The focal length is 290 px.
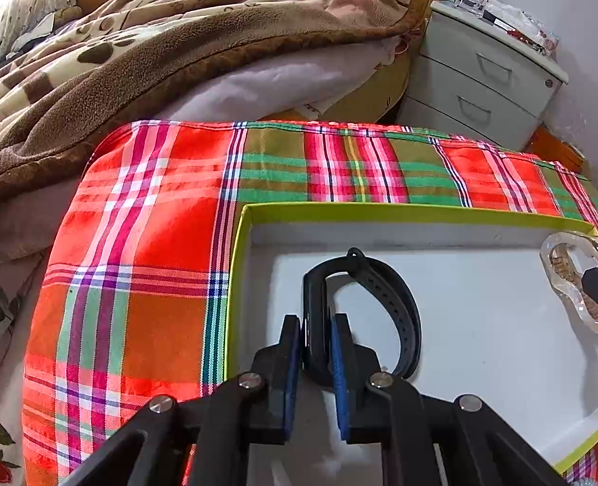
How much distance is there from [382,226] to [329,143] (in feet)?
0.297

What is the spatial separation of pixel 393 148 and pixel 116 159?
20.9 centimetres

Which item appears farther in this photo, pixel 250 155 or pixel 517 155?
pixel 517 155

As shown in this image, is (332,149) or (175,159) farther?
(332,149)

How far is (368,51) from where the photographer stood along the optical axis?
0.448 m

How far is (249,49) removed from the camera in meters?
0.313

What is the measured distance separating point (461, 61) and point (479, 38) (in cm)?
8.8

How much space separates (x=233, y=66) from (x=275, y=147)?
0.664ft

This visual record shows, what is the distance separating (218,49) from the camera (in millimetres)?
309

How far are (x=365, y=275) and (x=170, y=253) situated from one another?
0.100m

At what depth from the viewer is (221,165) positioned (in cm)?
17.8

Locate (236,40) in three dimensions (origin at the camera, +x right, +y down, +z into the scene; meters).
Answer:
(-0.089, -0.276, 0.322)

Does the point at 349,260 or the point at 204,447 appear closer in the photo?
the point at 204,447

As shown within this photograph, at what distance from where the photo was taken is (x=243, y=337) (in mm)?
113

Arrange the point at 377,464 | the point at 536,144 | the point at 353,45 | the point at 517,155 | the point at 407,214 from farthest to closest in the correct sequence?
1. the point at 536,144
2. the point at 353,45
3. the point at 517,155
4. the point at 407,214
5. the point at 377,464

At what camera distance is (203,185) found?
167mm

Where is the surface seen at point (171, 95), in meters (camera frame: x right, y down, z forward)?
(-0.146, -0.166, 0.276)

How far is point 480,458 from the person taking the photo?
40mm

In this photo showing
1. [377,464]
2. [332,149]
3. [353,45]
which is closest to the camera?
[377,464]

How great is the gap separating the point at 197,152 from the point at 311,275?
122 millimetres

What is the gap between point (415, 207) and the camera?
13.8cm

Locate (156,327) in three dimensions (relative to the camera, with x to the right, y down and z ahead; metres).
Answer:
(-0.069, 0.040, 0.125)

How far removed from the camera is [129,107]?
0.257m
